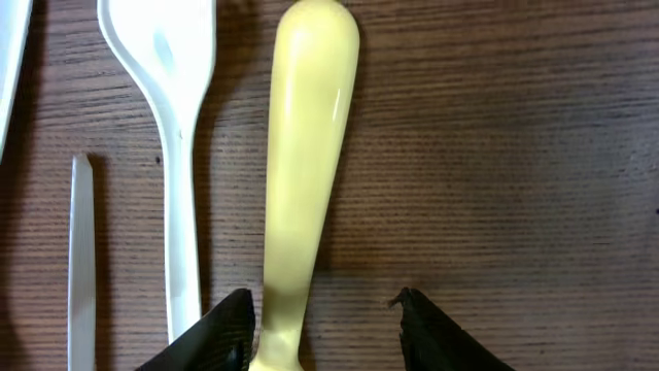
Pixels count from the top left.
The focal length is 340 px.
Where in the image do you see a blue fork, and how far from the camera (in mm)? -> I can't answer that: there isn't a blue fork in the photo.
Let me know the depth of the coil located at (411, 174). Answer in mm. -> I can't spot any coil.
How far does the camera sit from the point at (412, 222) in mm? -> It's about 105 mm away.
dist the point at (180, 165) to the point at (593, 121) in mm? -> The distance is about 124 mm.
